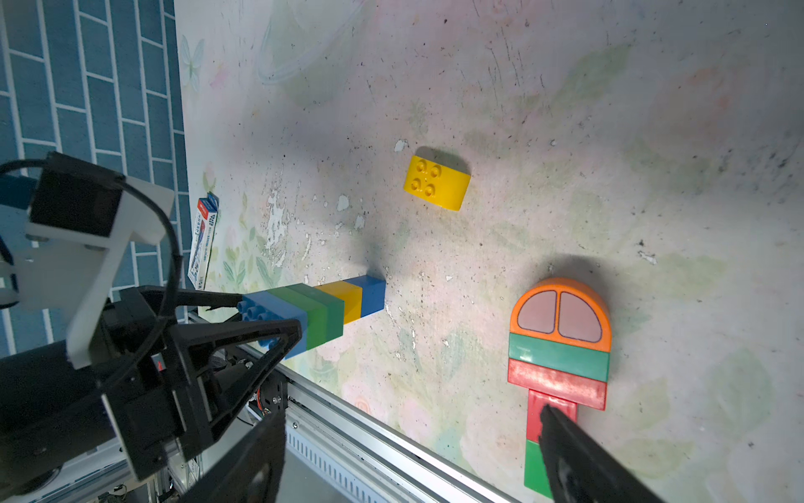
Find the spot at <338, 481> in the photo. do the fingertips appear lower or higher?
Higher
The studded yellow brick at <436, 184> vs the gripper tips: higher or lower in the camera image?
Higher
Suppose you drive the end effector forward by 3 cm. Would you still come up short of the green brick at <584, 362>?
Yes
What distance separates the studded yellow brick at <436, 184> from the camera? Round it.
25 cm
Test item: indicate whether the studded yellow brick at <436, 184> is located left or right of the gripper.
Right
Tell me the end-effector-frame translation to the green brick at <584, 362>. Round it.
Right by 12 cm, down by 5 cm, forward by 8 cm
